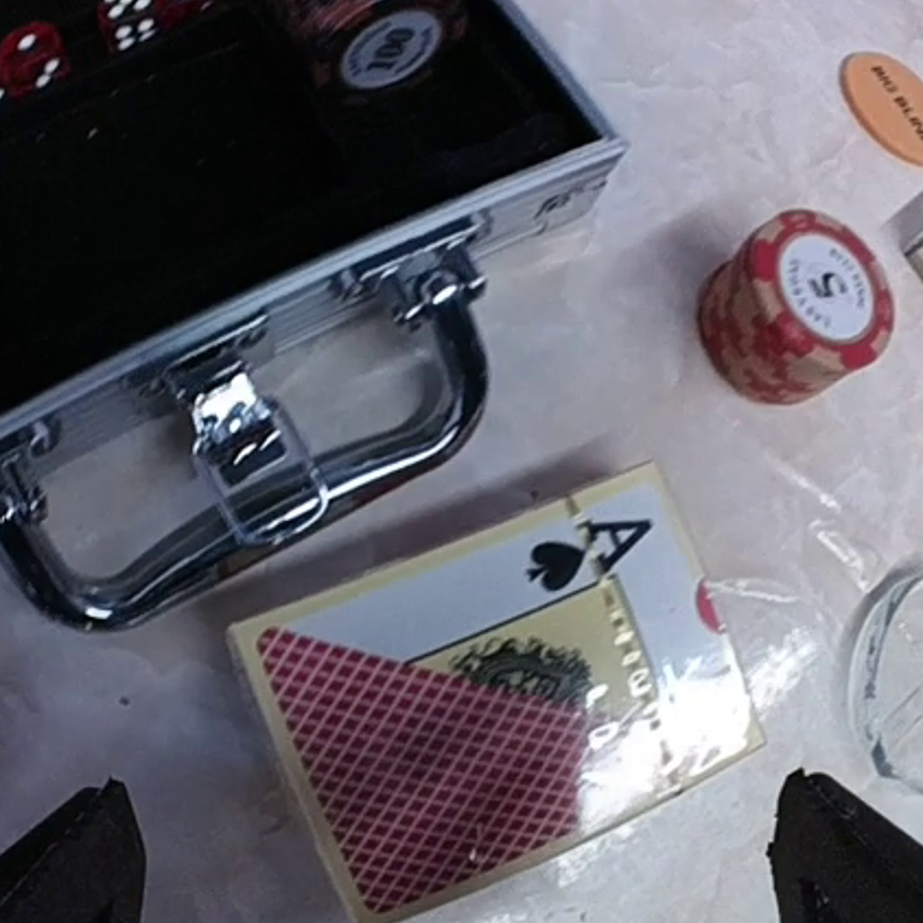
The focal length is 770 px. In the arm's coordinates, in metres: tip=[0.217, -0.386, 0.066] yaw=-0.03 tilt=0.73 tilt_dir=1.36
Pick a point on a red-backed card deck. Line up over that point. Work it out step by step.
Red-backed card deck: at (482, 703)
Where the gripper would land: (418, 786)
Offset right in the picture ≈ 0.012 m
Offset up in the picture ≈ 0.015 m
Picture right, in the arm's axes = (cos(yaw), sin(yaw)) = (cos(-0.03), sin(-0.03)) = (1.000, -0.030)
Picture up, in the arm's axes = (-sin(yaw), cos(yaw)) = (0.030, 1.000)
Move = offset right * picture right + offset up * picture up = 0.012 * (1.000, -0.030) + 0.015 * (0.030, 1.000) = (0.012, 0.015) m
New position = tip + move = (0.217, -0.386) + (0.012, 0.015) = (0.229, -0.371) m
Length of the move = sqrt(0.012^2 + 0.015^2) = 0.019 m
Lined up already (within 0.02 m)? 0.019 < 0.02, so yes
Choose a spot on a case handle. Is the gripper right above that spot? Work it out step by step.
Case handle: at (250, 438)
Where the gripper would land: (418, 786)
Offset right in the picture ≈ -0.032 m
Offset up in the picture ≈ 0.065 m
Picture right, in the arm's axes = (cos(yaw), sin(yaw)) = (cos(-0.03), sin(-0.03)) = (1.000, -0.030)
Picture up, in the arm's axes = (-sin(yaw), cos(yaw)) = (0.030, 1.000)
Move = offset right * picture right + offset up * picture up = -0.032 * (1.000, -0.030) + 0.065 * (0.030, 1.000) = (-0.030, 0.066) m
New position = tip + move = (0.217, -0.386) + (-0.030, 0.066) = (0.187, -0.320) m
Length of the move = sqrt((-0.030)^2 + 0.066^2) = 0.072 m
Lined up (within 0.02 m)? 0.072 >= 0.02, so no
